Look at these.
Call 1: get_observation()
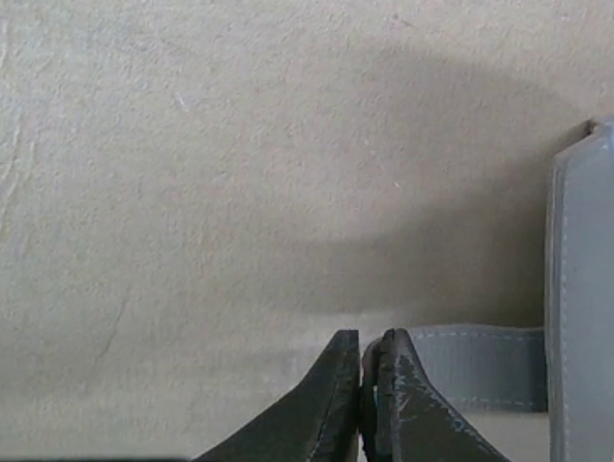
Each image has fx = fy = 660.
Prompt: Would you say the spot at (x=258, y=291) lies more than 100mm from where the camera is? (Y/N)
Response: Y.

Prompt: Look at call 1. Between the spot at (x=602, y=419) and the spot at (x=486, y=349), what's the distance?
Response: 38mm.

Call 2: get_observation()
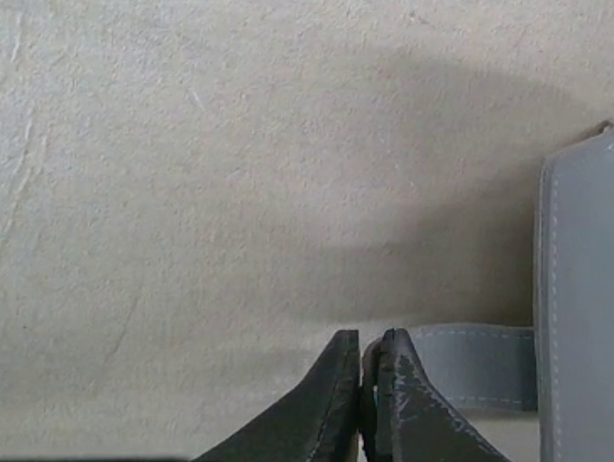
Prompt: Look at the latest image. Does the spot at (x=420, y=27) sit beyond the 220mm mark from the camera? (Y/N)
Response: N.

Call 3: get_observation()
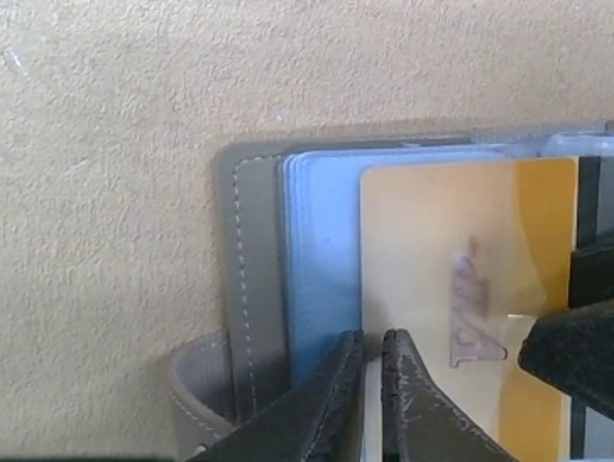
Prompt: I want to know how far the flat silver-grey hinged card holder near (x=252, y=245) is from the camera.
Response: 146mm.

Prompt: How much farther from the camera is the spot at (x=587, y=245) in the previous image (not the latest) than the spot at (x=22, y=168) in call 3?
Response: 40mm.

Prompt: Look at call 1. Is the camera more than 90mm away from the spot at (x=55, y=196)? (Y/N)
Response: Y.

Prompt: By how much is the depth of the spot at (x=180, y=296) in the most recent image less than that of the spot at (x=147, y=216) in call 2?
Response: 27mm.

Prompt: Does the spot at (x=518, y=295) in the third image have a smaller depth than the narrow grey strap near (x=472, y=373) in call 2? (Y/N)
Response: Y.

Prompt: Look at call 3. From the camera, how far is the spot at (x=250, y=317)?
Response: 147mm.

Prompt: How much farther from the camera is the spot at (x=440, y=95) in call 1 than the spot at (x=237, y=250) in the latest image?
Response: 36mm.

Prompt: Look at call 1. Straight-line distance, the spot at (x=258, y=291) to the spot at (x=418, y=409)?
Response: 94mm.

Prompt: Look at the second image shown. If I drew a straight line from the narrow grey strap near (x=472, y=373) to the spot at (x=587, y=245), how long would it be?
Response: 50mm.

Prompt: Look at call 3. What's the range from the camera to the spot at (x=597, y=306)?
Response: 130mm.

